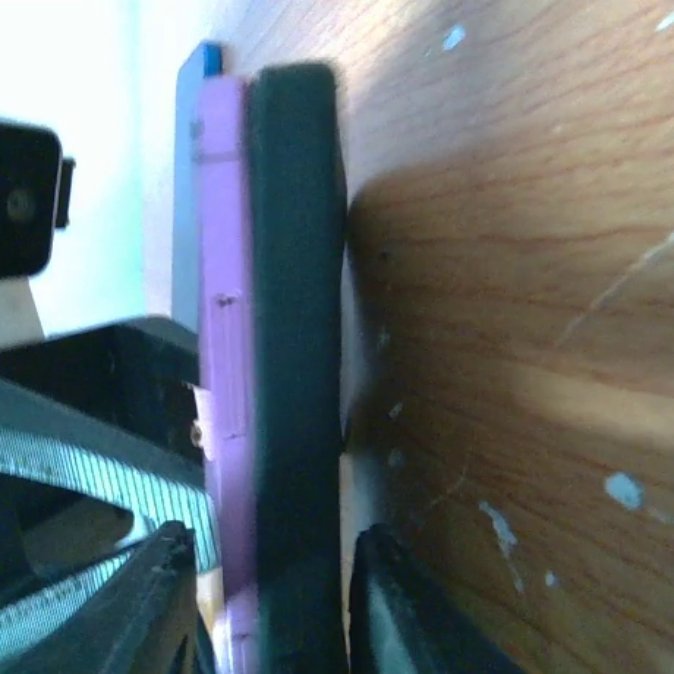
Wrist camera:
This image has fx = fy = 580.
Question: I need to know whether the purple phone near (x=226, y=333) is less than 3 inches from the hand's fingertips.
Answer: yes

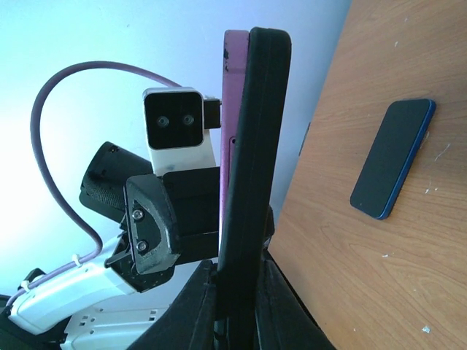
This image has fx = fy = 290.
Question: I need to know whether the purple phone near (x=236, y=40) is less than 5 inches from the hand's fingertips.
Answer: yes

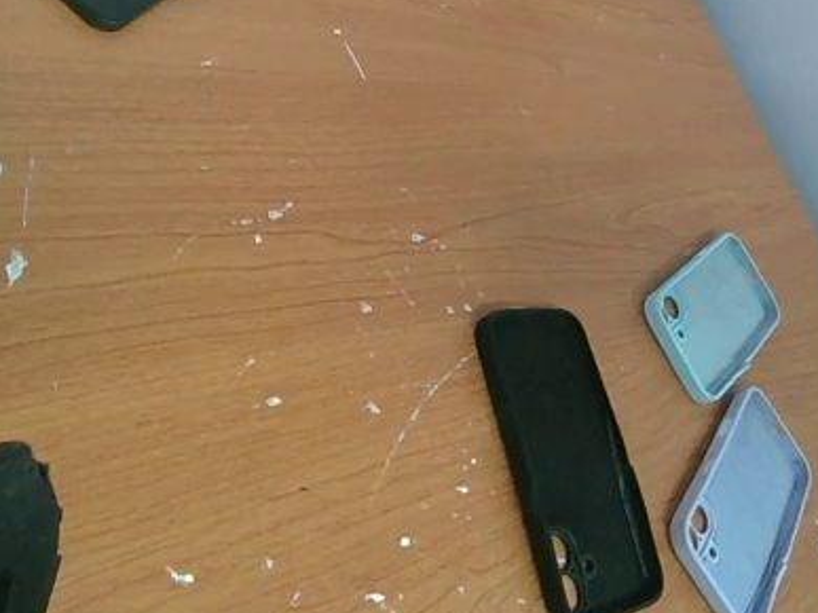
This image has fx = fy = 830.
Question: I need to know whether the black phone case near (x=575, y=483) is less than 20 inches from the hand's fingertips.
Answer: yes

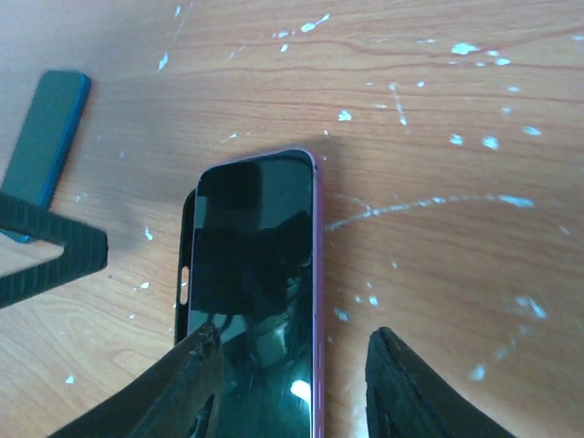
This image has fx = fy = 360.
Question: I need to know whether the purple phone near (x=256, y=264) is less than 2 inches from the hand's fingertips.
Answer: no

